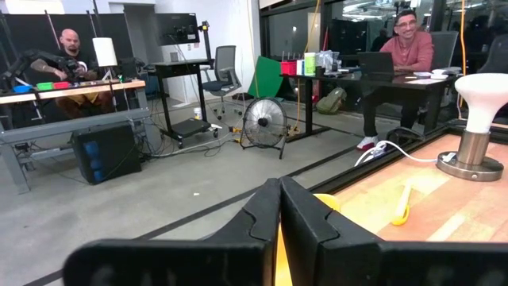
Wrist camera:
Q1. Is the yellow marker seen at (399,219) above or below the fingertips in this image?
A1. below

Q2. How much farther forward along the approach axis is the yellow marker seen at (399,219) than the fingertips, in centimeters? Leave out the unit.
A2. 21.0

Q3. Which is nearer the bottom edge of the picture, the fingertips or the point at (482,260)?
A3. the point at (482,260)

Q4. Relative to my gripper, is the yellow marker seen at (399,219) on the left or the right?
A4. right

